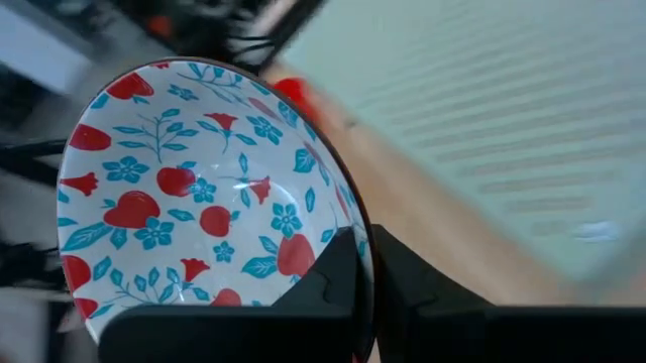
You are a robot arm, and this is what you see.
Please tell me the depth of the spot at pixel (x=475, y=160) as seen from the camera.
0.317 m
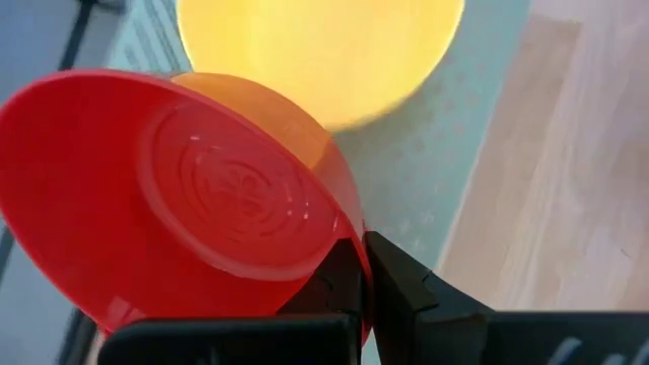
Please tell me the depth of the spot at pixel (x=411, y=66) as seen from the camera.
0.128 m
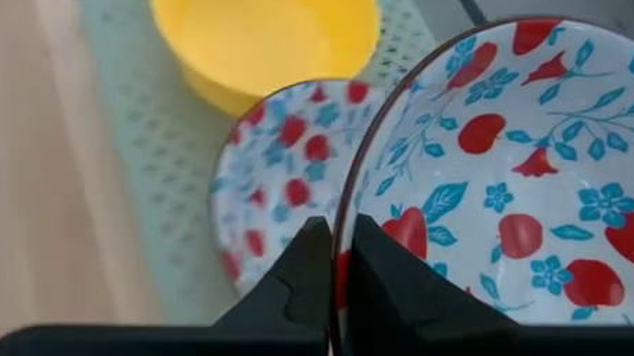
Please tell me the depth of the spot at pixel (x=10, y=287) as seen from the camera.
0.305 m
